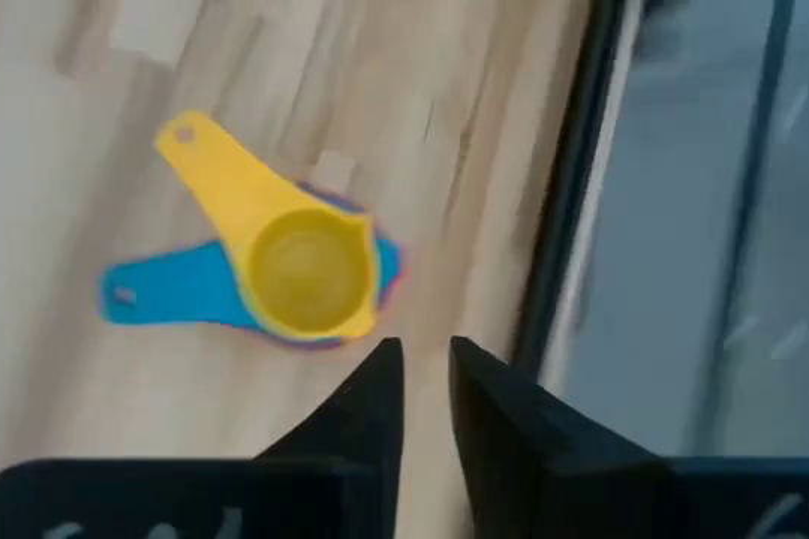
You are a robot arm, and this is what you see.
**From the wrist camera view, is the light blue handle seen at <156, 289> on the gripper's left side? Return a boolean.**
true

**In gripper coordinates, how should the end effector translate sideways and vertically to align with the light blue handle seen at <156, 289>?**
left by 116 millimetres / down by 32 millimetres

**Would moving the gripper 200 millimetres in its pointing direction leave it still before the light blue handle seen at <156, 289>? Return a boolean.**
false

